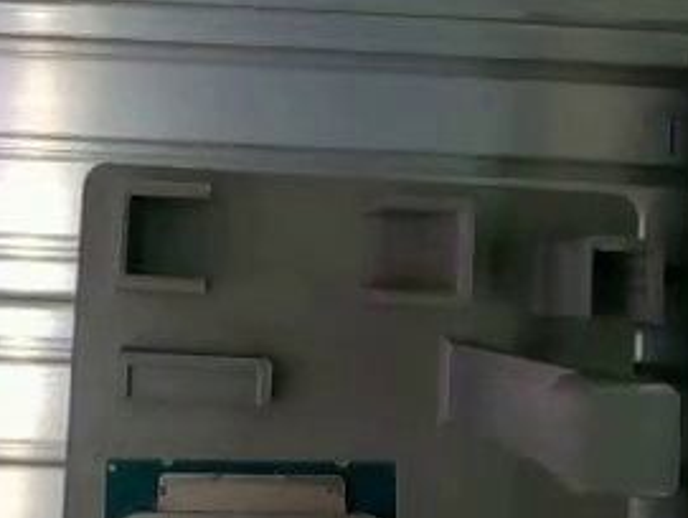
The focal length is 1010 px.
Question: How do pixel (46,11) and pixel (524,394) compare, which is closer to the camera?
Answer: Pixel (524,394).

Question: the depth at pixel (404,212) in meters?
Answer: 0.373 meters.

Question: What's the z-distance of the grey plastic tray located at (397,321) from the camera in meters?
Answer: 0.396 meters.

Question: Please report the distance between the lens and pixel (229,212). Report lengths in meters.
Answer: 0.384 meters.

Question: Q: distance between pixel (404,212) and the grey plastic tray located at (397,321) in meters?
Answer: 0.047 meters.

Question: Between pixel (275,64) and pixel (524,394), how far is it in meters?
Answer: 0.166 meters.

Question: Camera-to-pixel (275,64) range in meters?
Answer: 0.396 meters.

